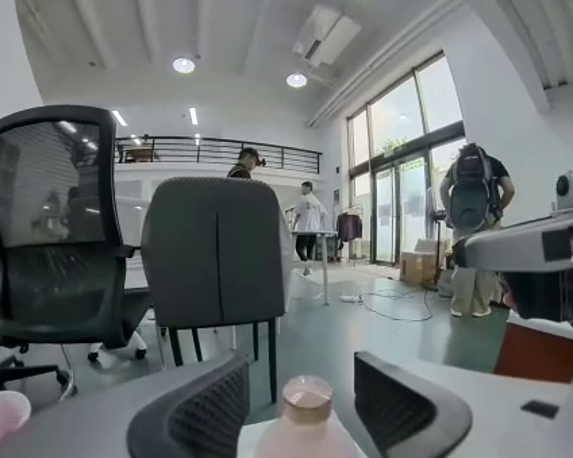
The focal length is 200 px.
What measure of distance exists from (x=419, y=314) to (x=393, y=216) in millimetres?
3415

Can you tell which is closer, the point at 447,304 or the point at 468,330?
the point at 468,330

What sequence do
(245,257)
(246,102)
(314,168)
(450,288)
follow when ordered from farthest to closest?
(314,168) → (246,102) → (450,288) → (245,257)

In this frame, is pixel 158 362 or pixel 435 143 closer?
pixel 158 362

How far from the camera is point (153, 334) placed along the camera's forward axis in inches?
48.34

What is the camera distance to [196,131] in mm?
5548

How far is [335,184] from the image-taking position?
6.086m

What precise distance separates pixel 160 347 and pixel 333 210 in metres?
5.922

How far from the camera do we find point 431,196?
10.662 feet

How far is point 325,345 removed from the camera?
44.52 inches

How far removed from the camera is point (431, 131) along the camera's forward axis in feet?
10.973

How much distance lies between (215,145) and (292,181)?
8.236ft

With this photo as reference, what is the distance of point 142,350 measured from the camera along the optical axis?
91.9 centimetres

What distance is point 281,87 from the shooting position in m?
5.905

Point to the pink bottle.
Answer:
(304, 454)

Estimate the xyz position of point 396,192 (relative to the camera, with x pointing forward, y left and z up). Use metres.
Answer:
(4.384, -2.542, 0.907)

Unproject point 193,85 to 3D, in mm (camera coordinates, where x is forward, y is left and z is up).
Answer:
(5144, 2666, 4157)

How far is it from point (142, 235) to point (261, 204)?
33.7 cm
